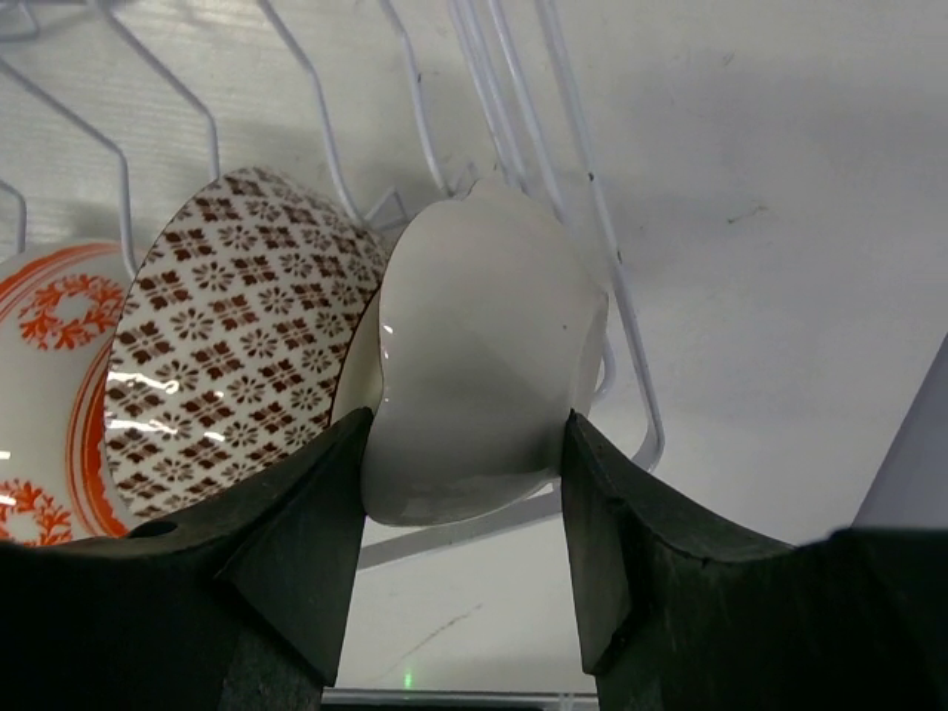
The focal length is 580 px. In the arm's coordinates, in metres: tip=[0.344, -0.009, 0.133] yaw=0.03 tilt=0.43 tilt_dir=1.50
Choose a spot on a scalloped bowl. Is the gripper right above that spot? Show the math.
Scalloped bowl: at (482, 356)
Where the gripper would land: (465, 424)
Offset right in the picture ≈ 0.005 m
Offset up in the picture ≈ 0.027 m
Picture right, in the arm's axes = (cos(yaw), sin(yaw)) = (cos(0.03), sin(0.03)) = (1.000, 0.030)
Picture up, in the arm's axes = (-sin(yaw), cos(yaw)) = (-0.030, 1.000)
Move = offset right × picture right + offset up × picture up = 0.005 × (1.000, 0.030) + 0.027 × (-0.030, 1.000) = (0.004, 0.027) m
Goal = tip + move = (0.344, -0.009) + (0.004, 0.027) = (0.348, 0.018) m
Length of the move = √(0.004² + 0.027²) = 0.027 m
Lined up (within 0.02 m)? 0.027 ≥ 0.02, so no
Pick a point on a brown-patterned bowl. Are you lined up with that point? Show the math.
Brown-patterned bowl: at (236, 326)
Where the gripper would land: (465, 424)
Offset right in the picture ≈ -0.051 m
Offset up in the picture ≈ 0.031 m
Picture right, in the arm's axes = (cos(yaw), sin(yaw)) = (cos(0.03), sin(0.03)) = (1.000, 0.030)
Picture up, in the arm's axes = (-sin(yaw), cos(yaw)) = (-0.030, 1.000)
Move = offset right × picture right + offset up × picture up = -0.051 × (1.000, 0.030) + 0.031 × (-0.030, 1.000) = (-0.052, 0.029) m
Goal = tip + move = (0.344, -0.009) + (-0.052, 0.029) = (0.292, 0.020) m
Length of the move = √((-0.052)² + 0.029²) = 0.060 m
Lined up (within 0.02 m)? 0.060 ≥ 0.02, so no
